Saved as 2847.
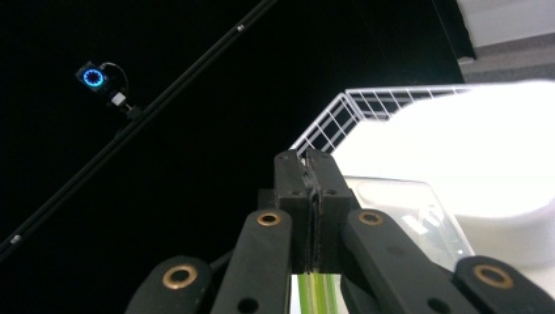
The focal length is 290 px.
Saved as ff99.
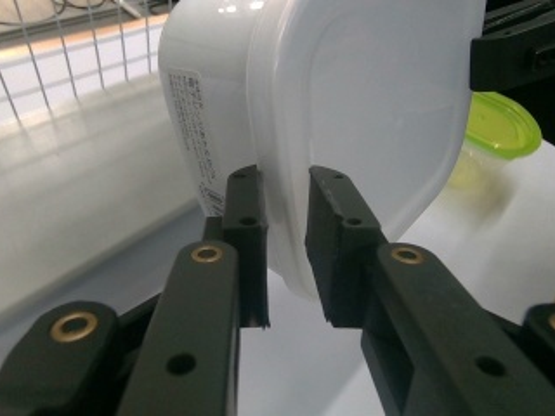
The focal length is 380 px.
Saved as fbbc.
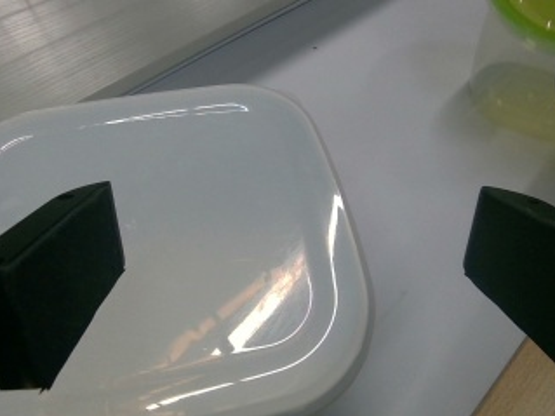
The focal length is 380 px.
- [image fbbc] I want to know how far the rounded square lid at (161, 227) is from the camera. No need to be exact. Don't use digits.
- eighteen centimetres
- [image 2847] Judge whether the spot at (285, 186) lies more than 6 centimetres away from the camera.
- yes
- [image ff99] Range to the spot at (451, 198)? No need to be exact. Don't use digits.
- thirty-seven centimetres
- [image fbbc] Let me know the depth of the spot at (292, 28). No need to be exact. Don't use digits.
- twenty-eight centimetres
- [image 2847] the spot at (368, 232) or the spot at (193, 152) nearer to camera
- the spot at (368, 232)
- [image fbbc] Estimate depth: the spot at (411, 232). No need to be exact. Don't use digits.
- eighteen centimetres
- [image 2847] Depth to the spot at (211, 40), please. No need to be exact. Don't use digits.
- one hundred eight centimetres
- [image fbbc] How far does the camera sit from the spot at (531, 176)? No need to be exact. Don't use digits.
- twenty centimetres
